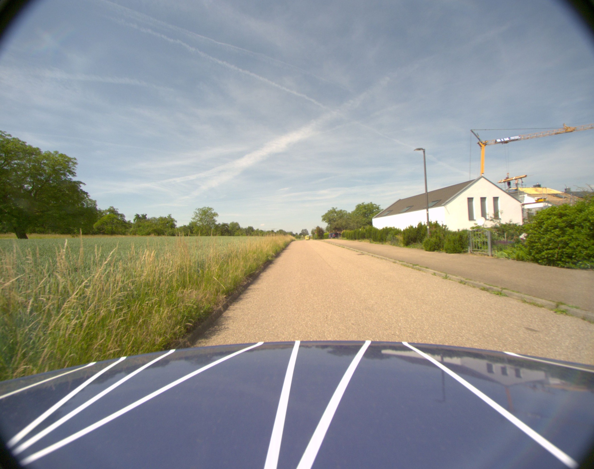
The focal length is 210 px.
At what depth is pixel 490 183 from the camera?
838 inches

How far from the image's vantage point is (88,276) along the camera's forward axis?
4.43 meters

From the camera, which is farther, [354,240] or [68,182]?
[68,182]

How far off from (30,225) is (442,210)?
51.9 meters

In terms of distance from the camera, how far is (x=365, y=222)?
50.5 meters

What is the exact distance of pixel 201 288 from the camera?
13.9 feet

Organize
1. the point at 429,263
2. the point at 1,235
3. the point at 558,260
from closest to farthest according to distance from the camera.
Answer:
the point at 558,260 → the point at 429,263 → the point at 1,235

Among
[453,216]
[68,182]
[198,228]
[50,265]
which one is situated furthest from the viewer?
[198,228]

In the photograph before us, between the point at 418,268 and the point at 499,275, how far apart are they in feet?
7.46

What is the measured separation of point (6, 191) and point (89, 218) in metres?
8.55

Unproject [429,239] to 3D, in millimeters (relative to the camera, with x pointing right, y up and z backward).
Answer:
(7762, -137, -12315)

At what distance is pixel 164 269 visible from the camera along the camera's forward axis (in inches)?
142

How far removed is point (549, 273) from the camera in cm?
619

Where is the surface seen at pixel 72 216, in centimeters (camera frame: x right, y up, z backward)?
(-3572, 319, -3305)

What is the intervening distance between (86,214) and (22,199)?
667 centimetres

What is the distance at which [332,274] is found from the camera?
8.60 m

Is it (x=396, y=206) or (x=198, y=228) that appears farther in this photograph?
(x=198, y=228)

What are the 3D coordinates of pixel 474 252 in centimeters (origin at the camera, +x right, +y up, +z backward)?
(859, -75, -1019)

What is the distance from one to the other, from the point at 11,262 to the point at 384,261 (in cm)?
1378

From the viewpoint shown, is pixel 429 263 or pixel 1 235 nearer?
pixel 429 263

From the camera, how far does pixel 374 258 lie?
12.3m

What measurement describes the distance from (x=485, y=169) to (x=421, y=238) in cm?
3144

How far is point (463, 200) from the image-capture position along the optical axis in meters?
20.6
